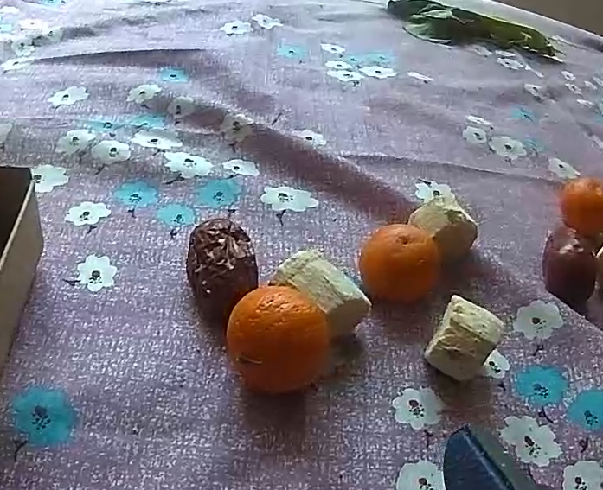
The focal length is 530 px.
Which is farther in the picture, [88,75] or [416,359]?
[88,75]

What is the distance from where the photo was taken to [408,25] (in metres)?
0.51

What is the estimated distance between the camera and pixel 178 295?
212 millimetres

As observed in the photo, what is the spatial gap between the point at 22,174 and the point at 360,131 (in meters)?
0.20

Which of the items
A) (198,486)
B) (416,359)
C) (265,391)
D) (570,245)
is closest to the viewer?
(198,486)

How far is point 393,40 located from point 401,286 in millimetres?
331

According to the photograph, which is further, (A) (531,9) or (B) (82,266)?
(A) (531,9)

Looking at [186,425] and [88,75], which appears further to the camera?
[88,75]

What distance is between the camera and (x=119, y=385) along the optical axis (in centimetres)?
17.4

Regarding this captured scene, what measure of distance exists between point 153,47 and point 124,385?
30.3 cm

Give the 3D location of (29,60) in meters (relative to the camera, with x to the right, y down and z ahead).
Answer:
(-0.211, -0.152, 0.365)

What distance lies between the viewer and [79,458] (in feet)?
0.50

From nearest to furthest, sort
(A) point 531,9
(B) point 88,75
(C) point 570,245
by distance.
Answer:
(C) point 570,245
(B) point 88,75
(A) point 531,9

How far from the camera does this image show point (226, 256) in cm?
20.0

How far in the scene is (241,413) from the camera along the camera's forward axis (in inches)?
6.94

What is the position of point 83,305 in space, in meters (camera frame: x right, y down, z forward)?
(-0.087, 0.024, 0.201)

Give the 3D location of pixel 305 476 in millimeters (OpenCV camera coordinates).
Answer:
(3, 74, 159)

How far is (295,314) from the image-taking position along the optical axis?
169 mm

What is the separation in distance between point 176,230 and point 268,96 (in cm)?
13.5

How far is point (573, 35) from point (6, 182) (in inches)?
27.55

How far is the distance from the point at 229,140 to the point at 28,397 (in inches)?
7.23

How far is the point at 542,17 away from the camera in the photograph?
25.41 inches

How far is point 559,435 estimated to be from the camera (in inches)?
7.32
